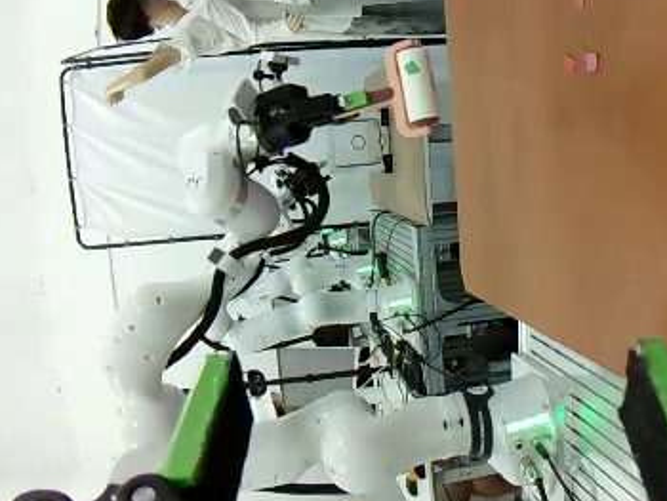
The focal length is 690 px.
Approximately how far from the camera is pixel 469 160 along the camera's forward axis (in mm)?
1295

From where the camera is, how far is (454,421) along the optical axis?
43.92 inches

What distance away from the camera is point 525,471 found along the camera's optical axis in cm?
111.7

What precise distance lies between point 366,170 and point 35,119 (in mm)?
2072

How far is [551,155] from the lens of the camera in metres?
0.88

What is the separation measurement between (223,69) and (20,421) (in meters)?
2.61

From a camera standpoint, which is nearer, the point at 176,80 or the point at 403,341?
the point at 403,341

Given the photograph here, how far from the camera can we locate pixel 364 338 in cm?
303.1

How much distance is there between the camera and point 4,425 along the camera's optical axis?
412.0 centimetres

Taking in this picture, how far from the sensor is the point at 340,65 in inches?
146.55

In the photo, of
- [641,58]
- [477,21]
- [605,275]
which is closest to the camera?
[641,58]

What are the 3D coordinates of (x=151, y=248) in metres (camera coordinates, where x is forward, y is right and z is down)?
(4.167, -1.125, -0.001)

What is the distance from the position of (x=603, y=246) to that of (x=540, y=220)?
0.636 ft

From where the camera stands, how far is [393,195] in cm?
269.1

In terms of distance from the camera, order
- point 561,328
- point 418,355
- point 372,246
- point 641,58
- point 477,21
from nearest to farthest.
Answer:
1. point 641,58
2. point 561,328
3. point 477,21
4. point 418,355
5. point 372,246

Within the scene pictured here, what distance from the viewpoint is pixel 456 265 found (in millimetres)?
2322

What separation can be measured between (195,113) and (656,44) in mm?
3711

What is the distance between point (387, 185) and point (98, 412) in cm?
263.7

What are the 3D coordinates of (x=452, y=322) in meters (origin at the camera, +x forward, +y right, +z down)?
(2.361, 0.408, 0.254)

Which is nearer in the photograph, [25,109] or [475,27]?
[475,27]

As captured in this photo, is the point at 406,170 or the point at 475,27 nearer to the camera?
the point at 475,27

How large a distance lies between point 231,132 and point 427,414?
0.56 m

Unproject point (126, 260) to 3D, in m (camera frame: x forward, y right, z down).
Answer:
(4.154, -1.283, 0.071)
